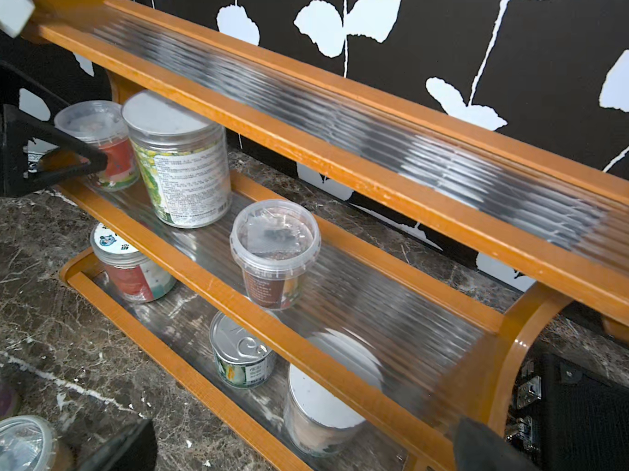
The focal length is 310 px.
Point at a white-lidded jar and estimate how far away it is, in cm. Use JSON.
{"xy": [180, 145], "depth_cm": 25.3}
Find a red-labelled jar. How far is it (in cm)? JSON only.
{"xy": [143, 281], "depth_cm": 38.9}
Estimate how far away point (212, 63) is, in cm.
25.0
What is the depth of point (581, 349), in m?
0.45
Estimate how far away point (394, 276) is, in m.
0.30
